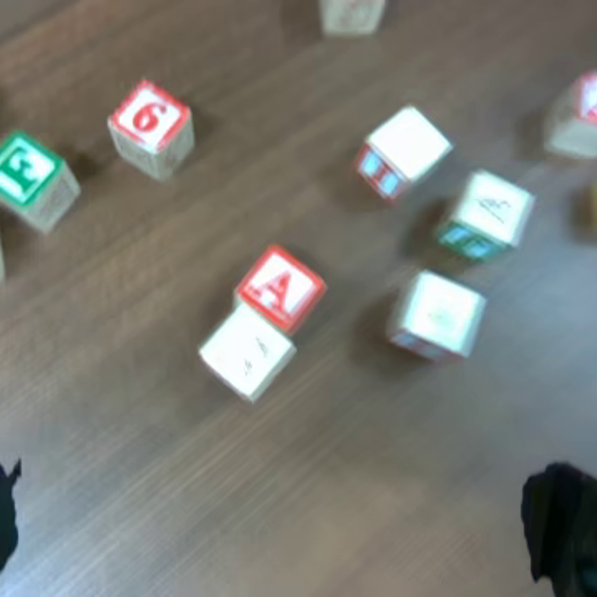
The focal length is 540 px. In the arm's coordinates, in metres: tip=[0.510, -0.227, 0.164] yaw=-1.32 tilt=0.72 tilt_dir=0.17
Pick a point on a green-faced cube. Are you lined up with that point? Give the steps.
Green-faced cube: at (483, 226)
Where the gripper would land if lowered straight down: (251, 460)
Offset right in the picture ≈ 0.108 m
Offset up in the picture ≈ 0.109 m
Picture right, in the arm's axes = (cos(yaw), sin(yaw)) = (cos(-1.32), sin(-1.32)) = (0.248, -0.969)
Picture up, in the arm's axes = (-sin(yaw), cos(yaw)) = (0.969, 0.248)
Move = offset right * picture right + offset up * picture up = 0.108 * (0.248, -0.969) + 0.109 * (0.969, 0.248) = (0.132, -0.078) m
Goal = tip + move = (0.510, -0.227) + (0.132, -0.078) = (0.642, -0.305) m
Distance to move = sqrt(0.132^2 + (-0.078)^2) = 0.153 m
Lined up (within 0.02 m)? 0.153 >= 0.02, so no
